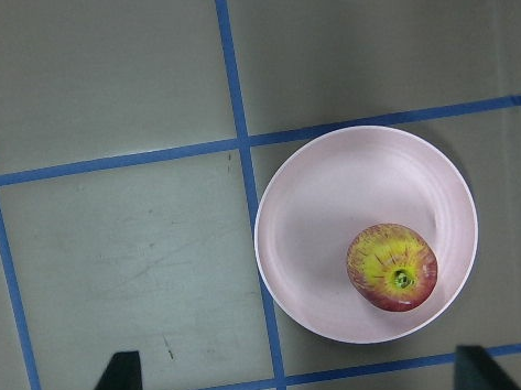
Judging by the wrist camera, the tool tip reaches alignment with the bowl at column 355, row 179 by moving up.
